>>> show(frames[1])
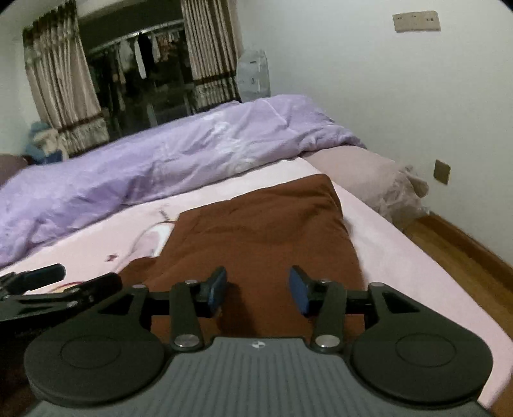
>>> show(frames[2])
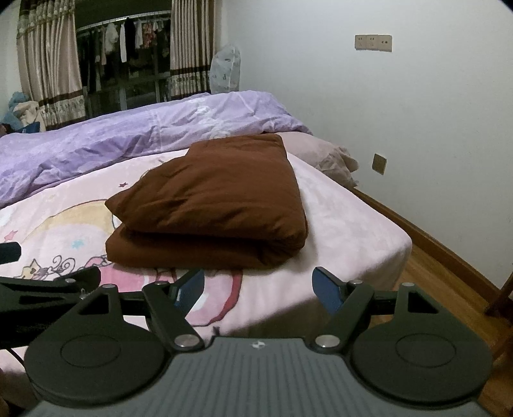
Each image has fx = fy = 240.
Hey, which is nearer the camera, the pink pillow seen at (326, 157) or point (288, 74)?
the pink pillow seen at (326, 157)
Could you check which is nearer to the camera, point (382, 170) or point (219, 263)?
point (219, 263)
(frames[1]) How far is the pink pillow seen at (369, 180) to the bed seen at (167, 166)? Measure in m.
0.467 meters
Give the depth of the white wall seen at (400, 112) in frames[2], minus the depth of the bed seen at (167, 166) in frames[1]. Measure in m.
0.380 meters
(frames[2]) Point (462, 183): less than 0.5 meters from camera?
no
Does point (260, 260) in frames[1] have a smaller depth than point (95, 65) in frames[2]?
yes
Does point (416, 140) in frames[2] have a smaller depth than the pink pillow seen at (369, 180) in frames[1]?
no
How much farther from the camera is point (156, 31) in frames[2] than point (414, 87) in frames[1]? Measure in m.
1.423 meters
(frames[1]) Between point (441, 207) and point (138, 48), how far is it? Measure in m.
3.281 meters
